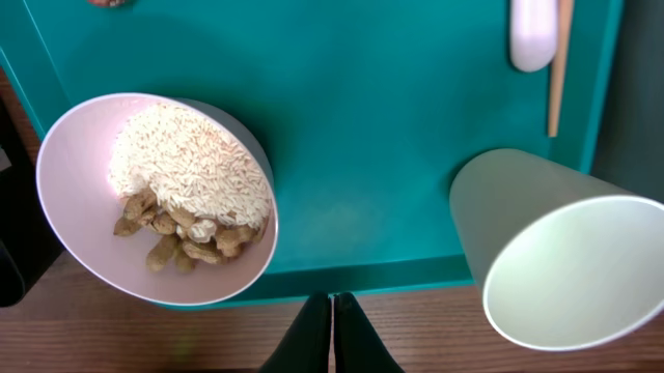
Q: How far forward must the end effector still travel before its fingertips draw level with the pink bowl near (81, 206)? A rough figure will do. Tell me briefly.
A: The pink bowl near (81, 206): 88 mm.
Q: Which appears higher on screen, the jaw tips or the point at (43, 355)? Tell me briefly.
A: The jaw tips are higher in the image.
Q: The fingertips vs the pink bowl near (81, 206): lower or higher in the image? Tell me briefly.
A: The fingertips are lower in the image.
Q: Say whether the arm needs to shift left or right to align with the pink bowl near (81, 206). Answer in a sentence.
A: I'd say left.
